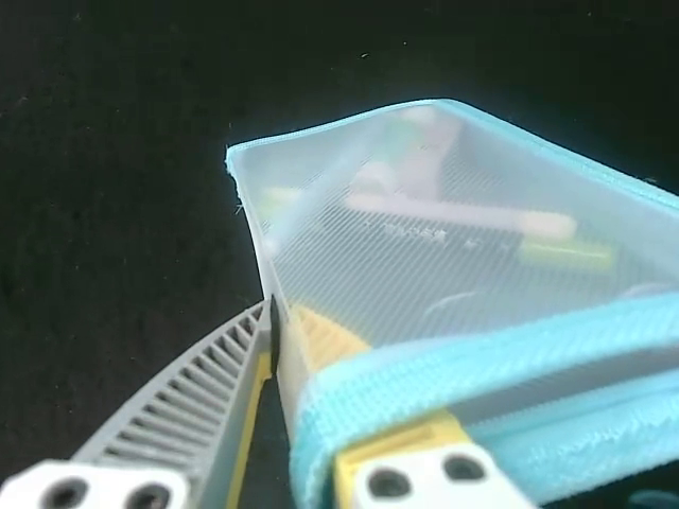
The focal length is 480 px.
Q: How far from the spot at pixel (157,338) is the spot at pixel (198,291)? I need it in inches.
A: 1.4 in
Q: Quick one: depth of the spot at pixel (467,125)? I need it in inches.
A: 10.9 in
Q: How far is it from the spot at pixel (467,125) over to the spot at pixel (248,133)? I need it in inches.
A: 5.2 in
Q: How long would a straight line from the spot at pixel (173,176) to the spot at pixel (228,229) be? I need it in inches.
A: 1.9 in
